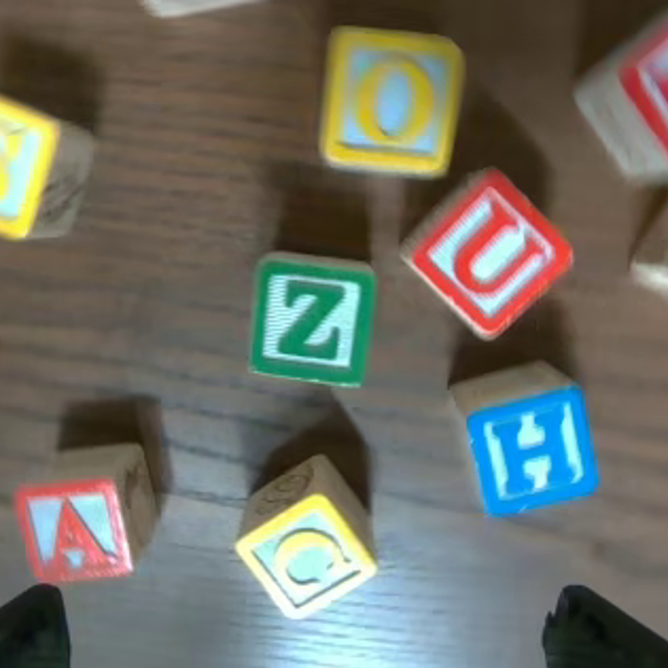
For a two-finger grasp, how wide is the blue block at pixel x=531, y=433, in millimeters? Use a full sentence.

Width-wise, the blue block at pixel x=531, y=433 comes in at 29 millimeters.

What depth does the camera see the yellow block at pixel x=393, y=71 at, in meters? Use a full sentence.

In camera coordinates, the yellow block at pixel x=393, y=71 has a depth of 0.159 meters.

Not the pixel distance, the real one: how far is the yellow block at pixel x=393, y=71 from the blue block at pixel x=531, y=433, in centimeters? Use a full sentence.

The 3D distance between the yellow block at pixel x=393, y=71 and the blue block at pixel x=531, y=433 comes to 9.6 centimeters.

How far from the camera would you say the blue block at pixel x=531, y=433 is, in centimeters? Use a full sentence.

From the viewpoint of this photo, the blue block at pixel x=531, y=433 is 17.9 centimeters away.

